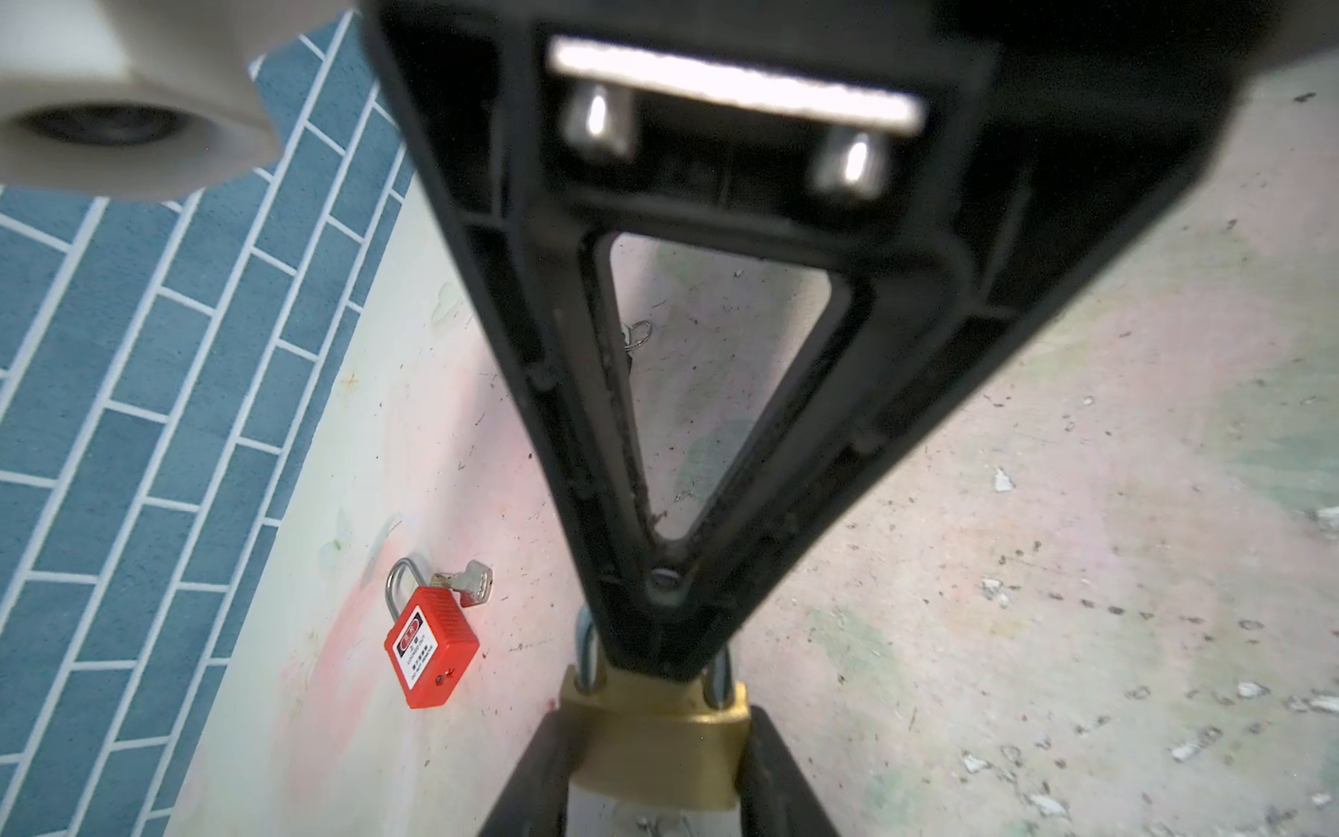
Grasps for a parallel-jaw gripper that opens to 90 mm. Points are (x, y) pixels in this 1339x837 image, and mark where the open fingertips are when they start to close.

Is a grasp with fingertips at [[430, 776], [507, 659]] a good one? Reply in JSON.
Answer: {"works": false, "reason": "misses"}

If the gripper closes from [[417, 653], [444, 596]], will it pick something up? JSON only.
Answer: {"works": false, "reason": "too_narrow"}

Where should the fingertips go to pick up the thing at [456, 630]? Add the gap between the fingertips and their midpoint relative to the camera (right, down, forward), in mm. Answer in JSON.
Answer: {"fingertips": [[433, 744], [446, 559]], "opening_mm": 90, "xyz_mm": [-117, 97, 261]}

